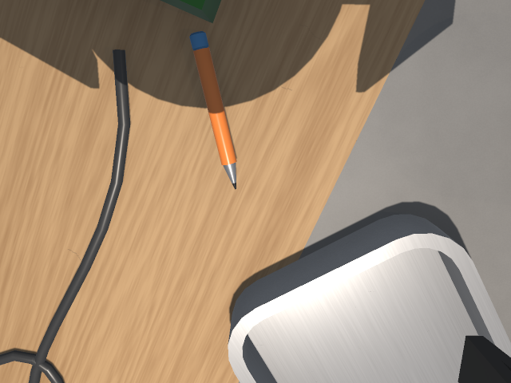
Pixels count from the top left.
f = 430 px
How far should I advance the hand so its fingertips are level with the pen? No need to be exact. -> 16 centimetres.
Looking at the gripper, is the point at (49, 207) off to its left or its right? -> Left.
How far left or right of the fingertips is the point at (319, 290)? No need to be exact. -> 4 centimetres right.
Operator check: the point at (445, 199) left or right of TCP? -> Right.
